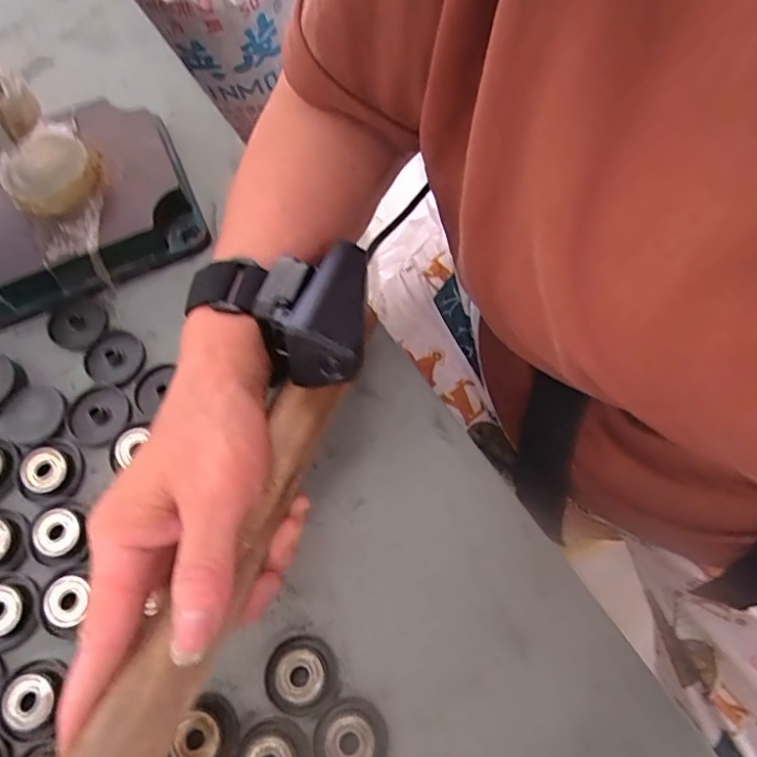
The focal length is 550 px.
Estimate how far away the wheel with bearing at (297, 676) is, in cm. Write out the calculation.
Opposite edges: (301, 635), (301, 716)
True span ≈ 3.7 cm
Span in pixels = 716 − 635 = 81 px
Depth = focal length × true span / span in pixels = 550 × 3.7 / 81 = 25.1 cm
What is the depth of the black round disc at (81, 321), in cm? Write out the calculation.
Opposite edges: (47, 324), (109, 324)
True span ≈ 3.6 cm
Span in pixels = 109 − 47 = 62 px
Depth = focal length × true span / span in pixels = 550 × 3.6 / 62 = 31.9 cm
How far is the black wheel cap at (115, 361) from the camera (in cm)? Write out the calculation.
Opposite edges: (84, 358), (146, 358)
True span ≈ 3.5 cm
Span in pixels = 146 − 84 = 62 px
Depth = focal length × true span / span in pixels = 550 × 3.5 / 62 = 31.0 cm
